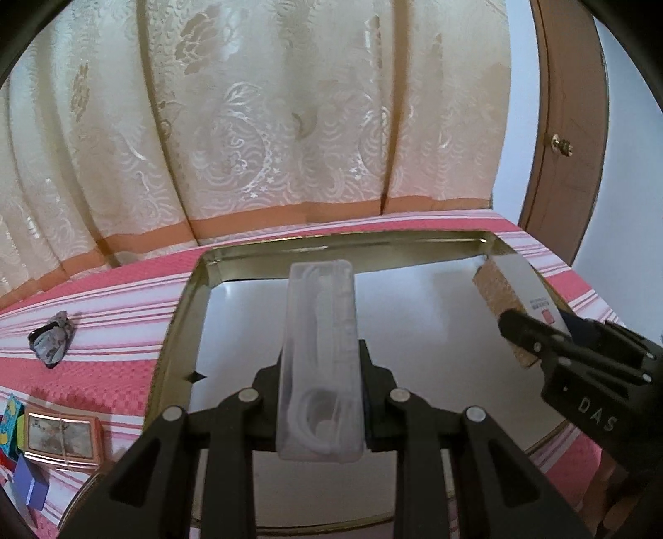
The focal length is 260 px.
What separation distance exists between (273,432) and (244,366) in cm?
9.9

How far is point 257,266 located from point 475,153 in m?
0.39

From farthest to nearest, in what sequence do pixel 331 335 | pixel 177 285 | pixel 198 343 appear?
1. pixel 177 285
2. pixel 198 343
3. pixel 331 335

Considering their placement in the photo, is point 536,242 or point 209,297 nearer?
point 209,297

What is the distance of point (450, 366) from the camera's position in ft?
0.53

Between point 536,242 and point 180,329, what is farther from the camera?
point 536,242

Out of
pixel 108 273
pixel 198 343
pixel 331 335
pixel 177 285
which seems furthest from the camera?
pixel 108 273

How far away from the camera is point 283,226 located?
1.103 ft

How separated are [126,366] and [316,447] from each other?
192 mm

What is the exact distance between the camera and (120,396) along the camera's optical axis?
0.14 meters

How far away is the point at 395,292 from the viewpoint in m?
0.22

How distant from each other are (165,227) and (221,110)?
161 mm

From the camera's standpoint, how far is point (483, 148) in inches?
12.69

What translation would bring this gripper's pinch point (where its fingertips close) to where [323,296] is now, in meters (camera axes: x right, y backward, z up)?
(0.000, 0.029, 0.029)

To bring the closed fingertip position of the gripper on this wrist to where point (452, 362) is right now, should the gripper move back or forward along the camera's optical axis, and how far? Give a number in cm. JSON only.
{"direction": "forward", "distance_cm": 3.2}

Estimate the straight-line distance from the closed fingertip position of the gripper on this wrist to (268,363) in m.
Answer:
0.05

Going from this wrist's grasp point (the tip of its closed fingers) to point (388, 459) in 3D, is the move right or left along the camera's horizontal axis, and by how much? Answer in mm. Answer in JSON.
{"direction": "right", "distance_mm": 36}

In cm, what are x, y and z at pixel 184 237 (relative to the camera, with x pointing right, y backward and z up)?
(-18.6, -29.7, 6.1)

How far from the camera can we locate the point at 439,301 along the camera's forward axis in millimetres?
211

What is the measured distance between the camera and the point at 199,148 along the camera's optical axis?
0.24m

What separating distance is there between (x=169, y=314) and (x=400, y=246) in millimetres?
232

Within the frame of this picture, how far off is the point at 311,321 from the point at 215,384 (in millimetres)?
100

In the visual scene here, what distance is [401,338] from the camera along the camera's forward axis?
0.18m

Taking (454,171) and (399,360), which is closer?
(399,360)

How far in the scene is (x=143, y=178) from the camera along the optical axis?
225 millimetres

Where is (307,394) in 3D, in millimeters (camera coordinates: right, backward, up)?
(-6, -81, -38)

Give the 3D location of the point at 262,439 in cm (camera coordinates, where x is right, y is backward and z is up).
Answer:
(-1.9, -6.8, -4.9)
